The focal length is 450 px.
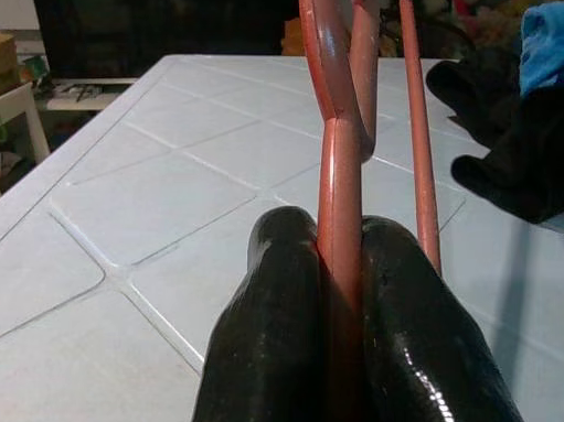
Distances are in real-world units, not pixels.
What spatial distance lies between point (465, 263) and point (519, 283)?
2.7 cm

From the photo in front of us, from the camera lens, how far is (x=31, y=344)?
17.9cm

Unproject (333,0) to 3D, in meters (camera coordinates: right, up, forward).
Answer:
(0.011, 0.045, 0.093)

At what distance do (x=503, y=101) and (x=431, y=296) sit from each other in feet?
1.23

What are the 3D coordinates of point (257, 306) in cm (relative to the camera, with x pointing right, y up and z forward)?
(-0.3, -1.3, 6.2)

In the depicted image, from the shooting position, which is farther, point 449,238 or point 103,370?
point 449,238

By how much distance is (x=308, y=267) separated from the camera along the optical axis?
0.230ft

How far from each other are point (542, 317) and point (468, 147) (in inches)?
8.35

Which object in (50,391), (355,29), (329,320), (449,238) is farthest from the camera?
(449,238)

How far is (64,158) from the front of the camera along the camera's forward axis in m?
0.36

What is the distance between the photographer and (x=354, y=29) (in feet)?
0.41

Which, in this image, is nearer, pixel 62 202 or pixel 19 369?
pixel 19 369

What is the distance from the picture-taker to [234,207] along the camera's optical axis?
0.922ft

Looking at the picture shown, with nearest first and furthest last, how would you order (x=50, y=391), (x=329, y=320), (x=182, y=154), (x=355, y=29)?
1. (x=329, y=320)
2. (x=355, y=29)
3. (x=50, y=391)
4. (x=182, y=154)

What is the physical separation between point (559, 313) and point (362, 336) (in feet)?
0.56

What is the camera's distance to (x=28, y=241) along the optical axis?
243 millimetres

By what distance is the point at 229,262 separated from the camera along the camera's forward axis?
0.23 m

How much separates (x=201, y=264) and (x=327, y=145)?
0.15 m

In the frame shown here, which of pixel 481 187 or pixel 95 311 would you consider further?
pixel 481 187

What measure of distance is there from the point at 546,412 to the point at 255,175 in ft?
0.74

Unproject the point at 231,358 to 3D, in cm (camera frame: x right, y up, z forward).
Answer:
(-0.7, -1.9, 5.9)

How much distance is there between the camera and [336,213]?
0.08 metres

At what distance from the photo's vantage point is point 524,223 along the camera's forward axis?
26.2cm
